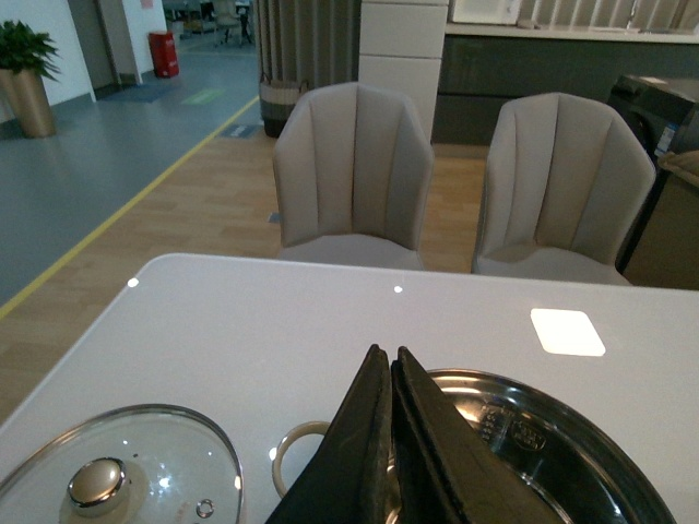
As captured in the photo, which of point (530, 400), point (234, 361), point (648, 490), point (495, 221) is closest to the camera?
point (648, 490)

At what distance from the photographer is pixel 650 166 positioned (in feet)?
3.797

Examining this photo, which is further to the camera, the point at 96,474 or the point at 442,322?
the point at 442,322

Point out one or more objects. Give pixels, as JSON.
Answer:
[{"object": "glass lid", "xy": [110, 475]}]

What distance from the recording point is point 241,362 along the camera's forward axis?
0.592m

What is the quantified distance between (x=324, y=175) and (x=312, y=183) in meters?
0.047

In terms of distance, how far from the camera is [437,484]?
2.57 inches

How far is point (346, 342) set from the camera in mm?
630

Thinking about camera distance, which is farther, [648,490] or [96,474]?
[96,474]

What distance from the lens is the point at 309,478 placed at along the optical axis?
0.203ft

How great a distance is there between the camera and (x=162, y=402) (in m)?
0.534

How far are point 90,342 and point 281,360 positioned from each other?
11.09 inches

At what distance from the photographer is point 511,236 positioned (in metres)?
1.367

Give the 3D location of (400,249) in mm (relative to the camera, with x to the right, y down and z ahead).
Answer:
(166, -61, 1408)

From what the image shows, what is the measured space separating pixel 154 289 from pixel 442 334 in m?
0.478

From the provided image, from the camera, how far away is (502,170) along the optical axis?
3.971ft

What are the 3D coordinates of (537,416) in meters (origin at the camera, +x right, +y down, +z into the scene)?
(0.159, 0.124, 0.363)

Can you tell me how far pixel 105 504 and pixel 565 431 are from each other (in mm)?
388
